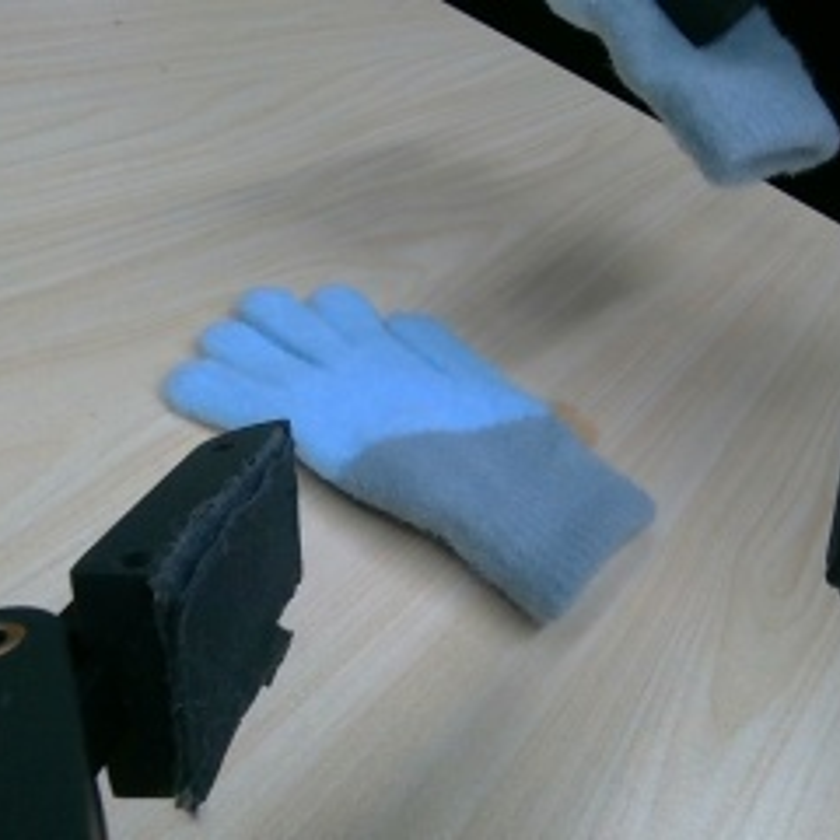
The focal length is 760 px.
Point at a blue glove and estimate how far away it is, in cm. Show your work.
Location: (442, 446)
Edge pixels: (230, 321), (618, 546)
Size in the image = sqrt((618 - 230)**2 + (546 - 321)**2) = 449 px
True size ~ 12.9 cm
Depth = focal length * true size / size in the image = 760 * 12.9 / 449 = 21.8 cm
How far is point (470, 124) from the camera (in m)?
0.389
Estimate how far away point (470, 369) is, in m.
0.237
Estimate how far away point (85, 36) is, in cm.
33.3
